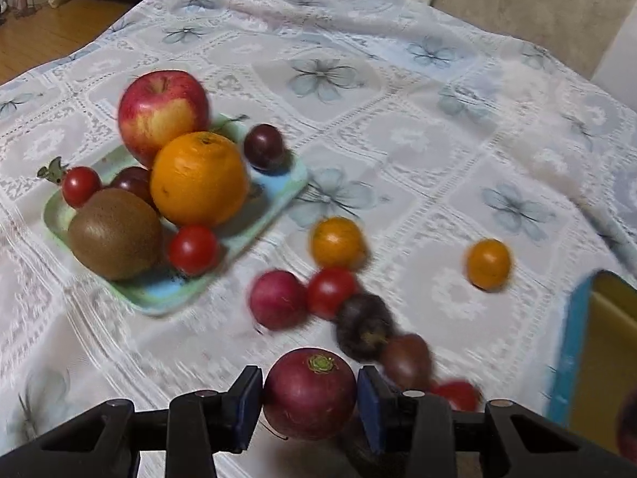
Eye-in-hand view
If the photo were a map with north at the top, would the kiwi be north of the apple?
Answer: no
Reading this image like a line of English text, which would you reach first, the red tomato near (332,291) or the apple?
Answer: the apple
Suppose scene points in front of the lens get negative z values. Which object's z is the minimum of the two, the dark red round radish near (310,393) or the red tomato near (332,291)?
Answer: the red tomato
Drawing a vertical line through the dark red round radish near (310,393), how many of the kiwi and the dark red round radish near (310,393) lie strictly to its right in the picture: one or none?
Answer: none
